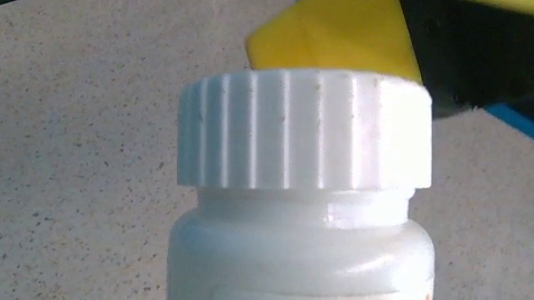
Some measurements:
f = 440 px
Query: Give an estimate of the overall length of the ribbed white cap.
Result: 3.6 cm
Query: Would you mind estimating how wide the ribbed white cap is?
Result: 1.5 cm
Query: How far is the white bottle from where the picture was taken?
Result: 5.2 cm
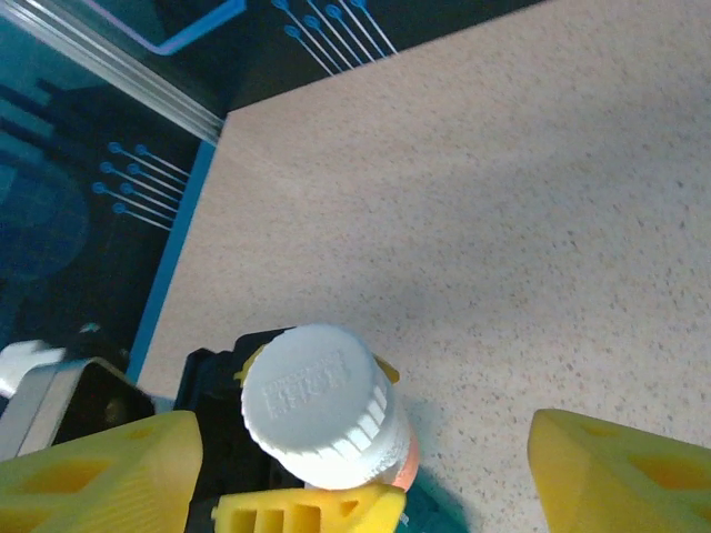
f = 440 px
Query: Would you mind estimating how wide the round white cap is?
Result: 4.3 cm
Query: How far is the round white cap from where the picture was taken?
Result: 12.2 cm
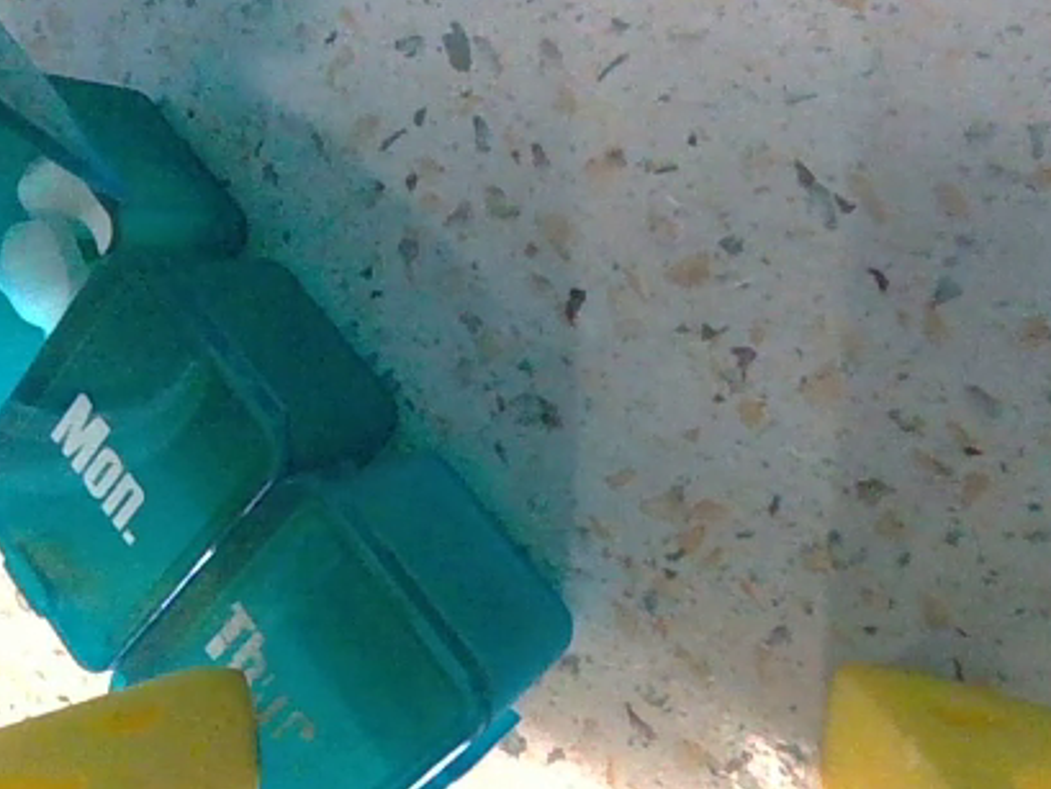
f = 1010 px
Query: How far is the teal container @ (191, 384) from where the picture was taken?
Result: 9.7 cm
